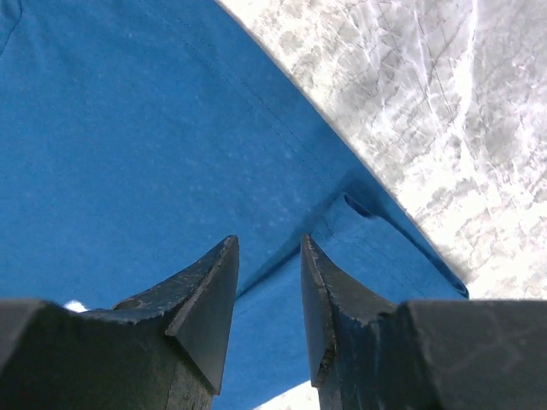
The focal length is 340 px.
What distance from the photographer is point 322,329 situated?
0.242 feet

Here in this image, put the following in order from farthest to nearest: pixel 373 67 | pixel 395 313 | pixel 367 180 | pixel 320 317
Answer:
pixel 367 180 → pixel 373 67 → pixel 320 317 → pixel 395 313

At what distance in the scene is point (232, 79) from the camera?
0.619ft

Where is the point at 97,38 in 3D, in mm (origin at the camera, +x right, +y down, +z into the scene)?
(-104, -94, 190)

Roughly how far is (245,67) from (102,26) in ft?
0.28

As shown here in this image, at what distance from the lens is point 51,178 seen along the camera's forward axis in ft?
0.78

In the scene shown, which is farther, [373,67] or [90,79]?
[90,79]

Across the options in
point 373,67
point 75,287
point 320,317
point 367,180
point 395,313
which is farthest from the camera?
point 75,287

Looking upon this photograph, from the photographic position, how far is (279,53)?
0.18 metres

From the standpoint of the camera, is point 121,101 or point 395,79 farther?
point 121,101

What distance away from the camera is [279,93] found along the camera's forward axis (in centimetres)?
18.8

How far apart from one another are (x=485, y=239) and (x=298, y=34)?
0.17 metres

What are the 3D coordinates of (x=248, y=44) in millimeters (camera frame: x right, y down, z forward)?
(-17, -85, 179)

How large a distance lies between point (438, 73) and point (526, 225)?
0.11 metres

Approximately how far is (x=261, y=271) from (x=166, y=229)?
7.6 cm

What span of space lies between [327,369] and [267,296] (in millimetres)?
196

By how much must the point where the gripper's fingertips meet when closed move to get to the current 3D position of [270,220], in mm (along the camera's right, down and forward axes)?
(-1, -7, 76)

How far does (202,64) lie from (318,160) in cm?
8.6

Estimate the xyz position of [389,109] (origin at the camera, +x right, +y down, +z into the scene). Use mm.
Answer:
(59, -51, 183)

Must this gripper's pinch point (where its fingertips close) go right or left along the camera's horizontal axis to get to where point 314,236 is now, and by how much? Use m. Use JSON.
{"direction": "right", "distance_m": 0.028}

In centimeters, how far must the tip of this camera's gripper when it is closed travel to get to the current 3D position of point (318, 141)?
7.7

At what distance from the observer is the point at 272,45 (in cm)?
17.8

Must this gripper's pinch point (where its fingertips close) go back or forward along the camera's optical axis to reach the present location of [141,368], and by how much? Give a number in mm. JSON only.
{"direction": "back", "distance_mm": 93}

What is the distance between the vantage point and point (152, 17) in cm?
18.1

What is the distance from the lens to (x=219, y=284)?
4.27 inches

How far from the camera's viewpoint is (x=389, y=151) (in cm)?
19.3

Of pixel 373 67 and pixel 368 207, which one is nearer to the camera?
pixel 373 67
